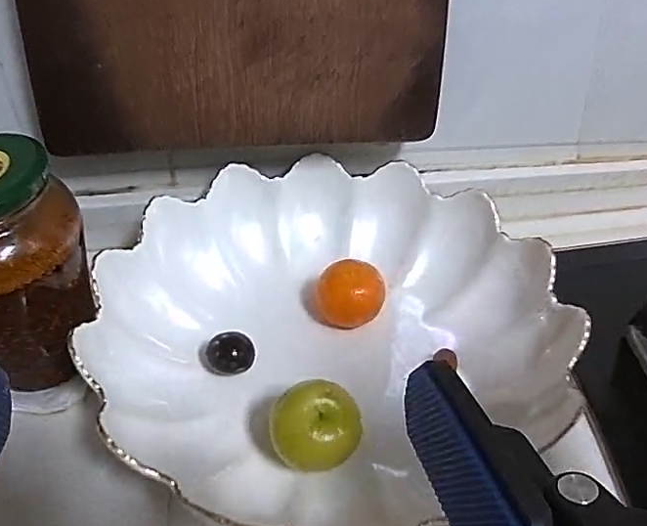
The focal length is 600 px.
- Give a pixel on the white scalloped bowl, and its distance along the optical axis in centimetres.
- (x=508, y=286), 37.6 centimeters
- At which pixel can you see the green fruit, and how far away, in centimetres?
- (x=315, y=423), 28.7 centimeters
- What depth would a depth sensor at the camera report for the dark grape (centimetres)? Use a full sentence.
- From where the picture was taken, the dark grape is about 34.4 centimeters away.
